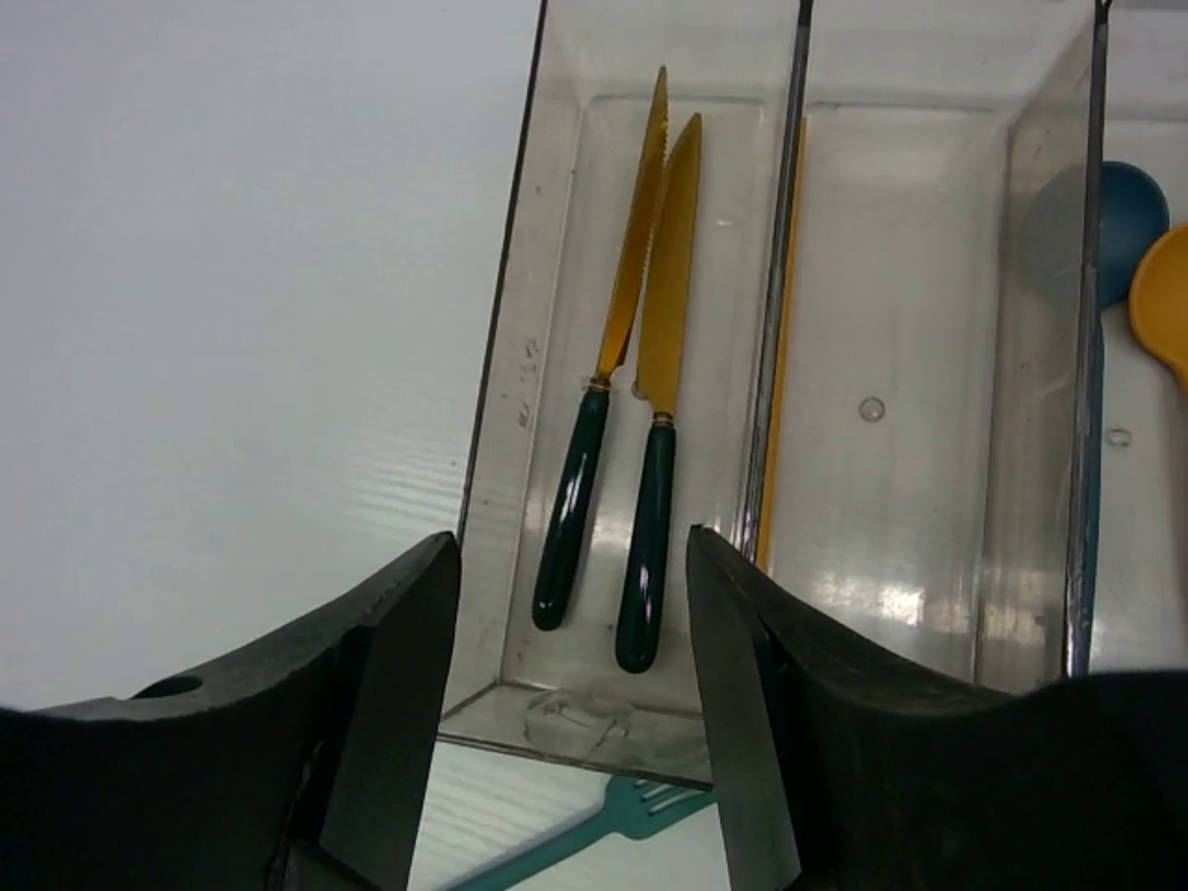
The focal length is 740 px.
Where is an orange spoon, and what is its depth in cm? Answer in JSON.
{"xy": [1161, 279], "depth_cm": 22.8}
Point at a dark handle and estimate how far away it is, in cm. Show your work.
Location: (641, 611)
Edges: (633, 673), (662, 420)
Span in the image = sqrt((662 - 633)^2 + (673 - 420)^2) = 255 px
Physical span: about 8.3 cm
Distance from the camera = focal length * physical span / span in the image = 740 * 8.3 / 255 = 24.1 cm
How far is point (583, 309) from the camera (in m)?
0.27
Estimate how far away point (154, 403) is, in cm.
28.7
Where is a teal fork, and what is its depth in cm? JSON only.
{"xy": [641, 808], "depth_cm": 23.7}
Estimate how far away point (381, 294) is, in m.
0.28
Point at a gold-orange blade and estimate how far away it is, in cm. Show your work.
Location: (641, 218)
Edges: (609, 375), (667, 92)
Span in the image = sqrt((667 - 609)^2 + (375 - 92)^2) = 289 px
Physical span: about 10.7 cm
Distance from the camera = focal length * physical span / span in the image = 740 * 10.7 / 289 = 27.4 cm
